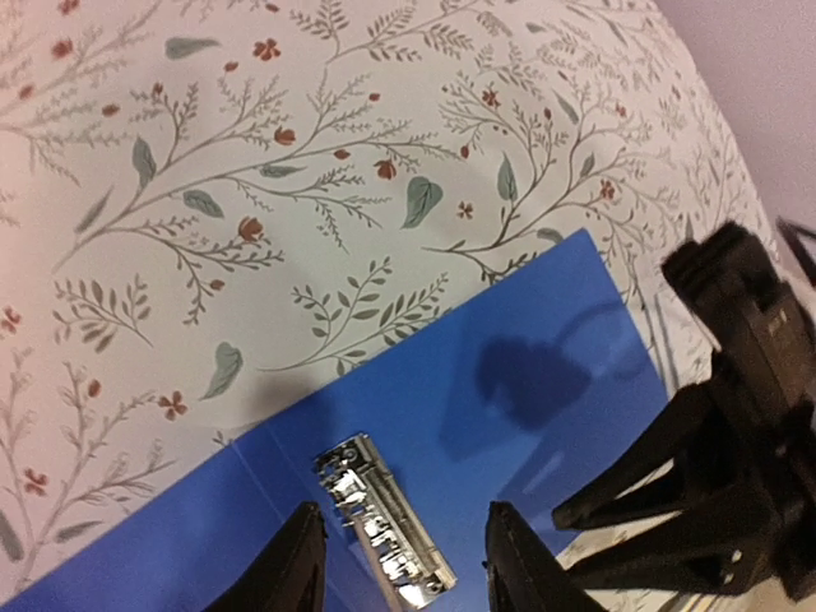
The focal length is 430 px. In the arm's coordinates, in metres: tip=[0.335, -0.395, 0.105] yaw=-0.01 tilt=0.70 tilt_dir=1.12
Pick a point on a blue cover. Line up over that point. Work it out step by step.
Blue cover: at (511, 400)
Where the gripper would land: (329, 456)
Error right in the picture ≈ 0.099 m
Error up in the picture ≈ 0.024 m
Picture right, in the arm's axes = (cos(yaw), sin(yaw)) = (cos(-0.01), sin(-0.01)) = (1.000, -0.010)
Picture up, in the arm's axes = (-sin(yaw), cos(yaw)) = (0.010, 1.000)
Move = error right × picture right + error up × picture up = 0.099 × (1.000, -0.010) + 0.024 × (0.010, 1.000) = (0.099, 0.023) m
Target = tip + move = (0.335, -0.395) + (0.099, 0.023) = (0.434, -0.372) m
Distance to move = √(0.099² + 0.023²) = 0.102 m
Already lined up (within 0.02 m)? 0.102 ≥ 0.02, so no
